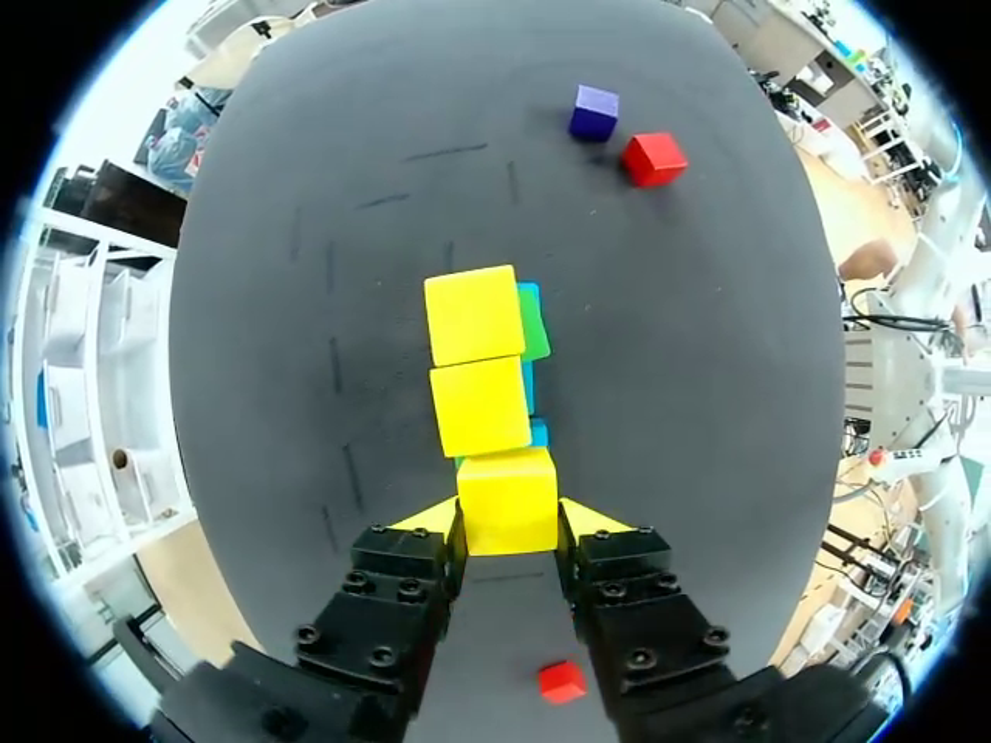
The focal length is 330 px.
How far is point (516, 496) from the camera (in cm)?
9.9
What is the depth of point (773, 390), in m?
0.200
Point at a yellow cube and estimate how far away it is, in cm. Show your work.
Pixel: (507, 499)
Opposite edges: (460, 507), (558, 497)
Size in the image = √((558 − 460)² + (507 − 497)²) = 99 px
True size ≈ 3.1 cm
Depth = focal length × true size ÷ size in the image = 330 × 3.1 ÷ 99 = 10.3 cm
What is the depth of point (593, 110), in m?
0.159
